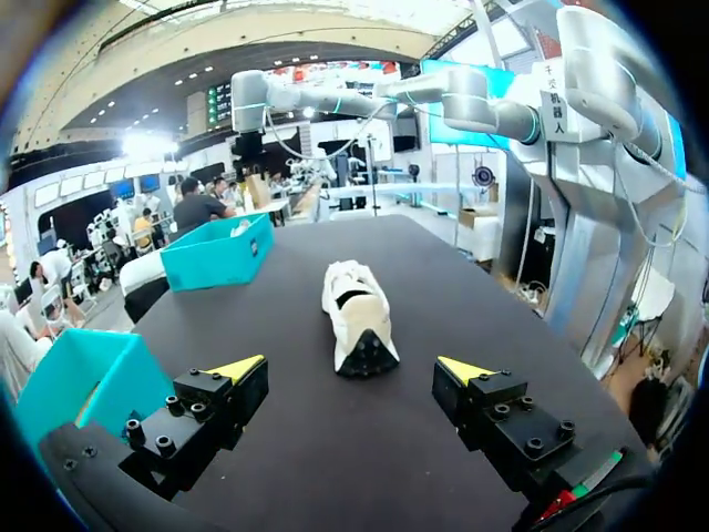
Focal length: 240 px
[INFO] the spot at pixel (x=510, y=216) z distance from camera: 67.0 inches
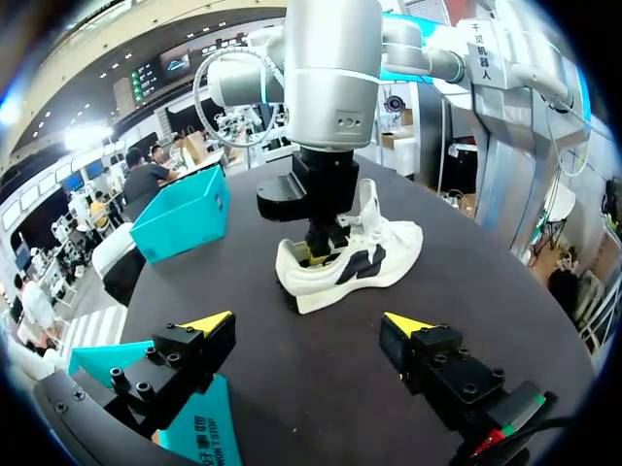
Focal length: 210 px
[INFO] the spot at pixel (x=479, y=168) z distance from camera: 24.2 inches
